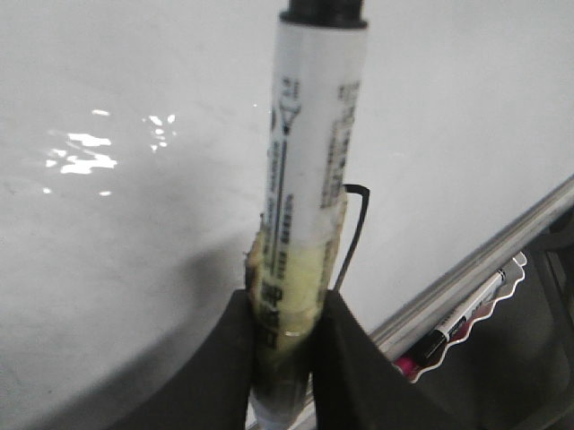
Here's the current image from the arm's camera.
farther from camera: the spot at x=457, y=107 or the spot at x=103, y=35? Answer in JSON.
=> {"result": "spot at x=457, y=107"}
The spot at x=133, y=223 is it farther from camera than the spot at x=336, y=135? Answer in JSON.
=> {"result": true}
If I'm looking through this camera, how far away is the spot at x=292, y=91 in cm? No need to be exact. Answer in JSON.
=> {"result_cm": 7}
closer to camera: the spot at x=436, y=267 or the spot at x=430, y=400? Answer in JSON.
=> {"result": "spot at x=430, y=400"}
If you measured straight from the spot at x=133, y=223 to the spot at x=336, y=135 with a ruler, what would you get in cm? No need to be exact. Answer in JSON.
=> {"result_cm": 7}
how far the spot at x=457, y=107 from the spot at x=436, y=267
[cm] No need to be exact. Answer in JSON.
=> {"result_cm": 8}
